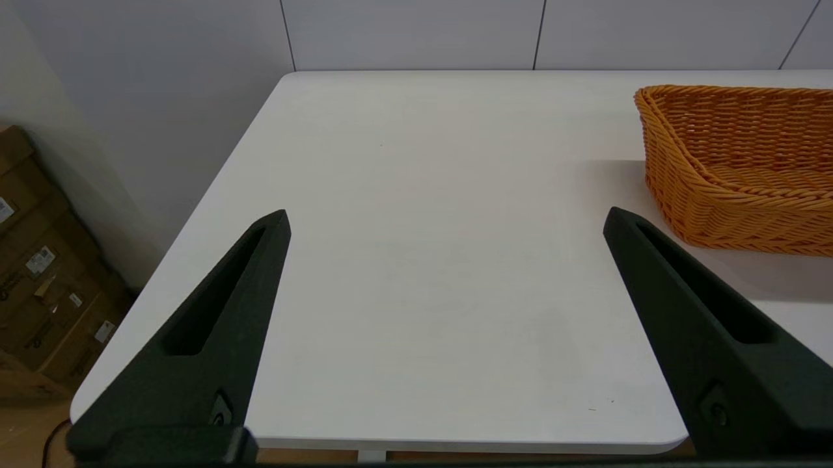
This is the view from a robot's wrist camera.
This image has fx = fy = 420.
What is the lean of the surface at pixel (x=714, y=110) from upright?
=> 7 deg
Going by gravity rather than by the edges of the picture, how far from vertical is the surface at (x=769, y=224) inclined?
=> 17 deg
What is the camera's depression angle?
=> 43 deg
